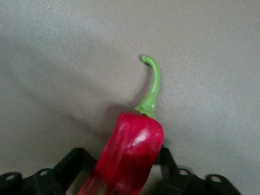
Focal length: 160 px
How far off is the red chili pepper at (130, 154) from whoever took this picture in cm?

About 10.8 cm from the camera.

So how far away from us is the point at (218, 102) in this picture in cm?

It's about 14.2 cm away.

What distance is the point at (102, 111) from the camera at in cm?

About 13.7 cm.

